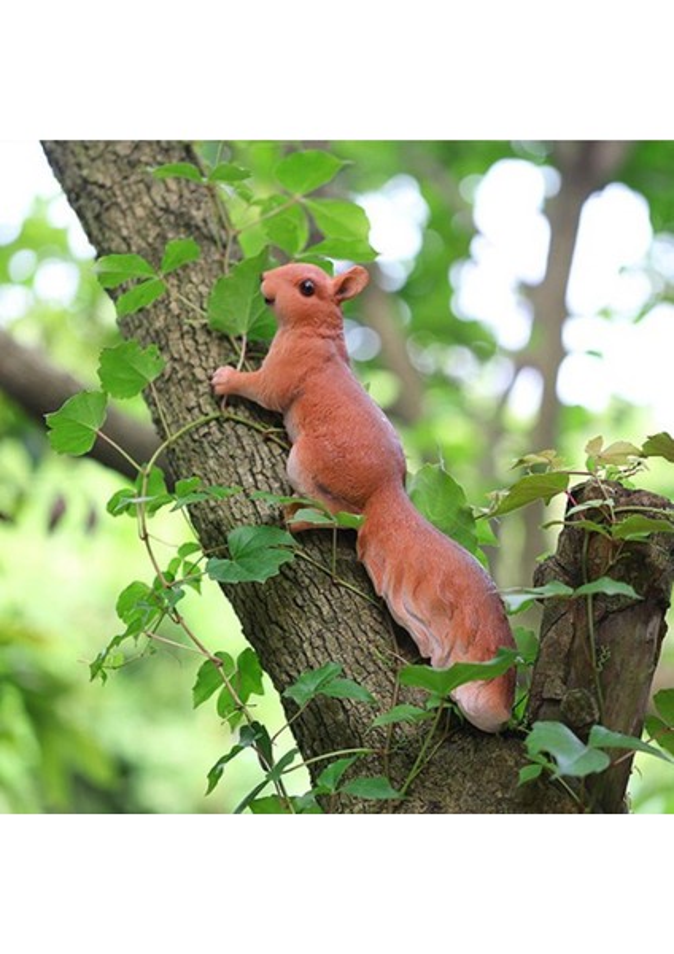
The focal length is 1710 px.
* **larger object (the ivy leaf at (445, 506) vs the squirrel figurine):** The squirrel figurine
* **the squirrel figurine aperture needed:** 8.6 cm
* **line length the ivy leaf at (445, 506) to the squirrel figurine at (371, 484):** 7.8 cm
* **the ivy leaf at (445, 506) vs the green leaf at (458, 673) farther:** The ivy leaf
